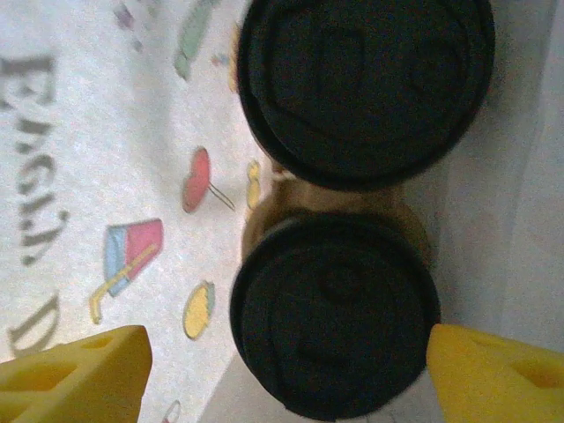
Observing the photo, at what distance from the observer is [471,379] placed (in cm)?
7.3

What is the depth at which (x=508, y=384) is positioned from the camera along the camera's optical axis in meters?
0.062

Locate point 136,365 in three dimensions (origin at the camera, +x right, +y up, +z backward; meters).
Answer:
(-0.037, -0.038, -0.086)

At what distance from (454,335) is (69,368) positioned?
0.279ft

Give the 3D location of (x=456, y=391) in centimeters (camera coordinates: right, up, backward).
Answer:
(4.0, -4.1, -8.0)

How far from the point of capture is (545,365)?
70mm

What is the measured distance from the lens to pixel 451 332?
82 mm

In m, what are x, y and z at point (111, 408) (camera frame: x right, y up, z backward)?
(-0.037, -0.042, -0.074)

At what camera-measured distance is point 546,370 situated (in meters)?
0.070

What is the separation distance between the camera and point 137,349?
0.283 feet

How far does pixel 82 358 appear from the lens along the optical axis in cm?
7.2

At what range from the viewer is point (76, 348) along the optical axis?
0.250 feet

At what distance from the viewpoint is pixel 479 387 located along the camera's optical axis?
7.0 centimetres
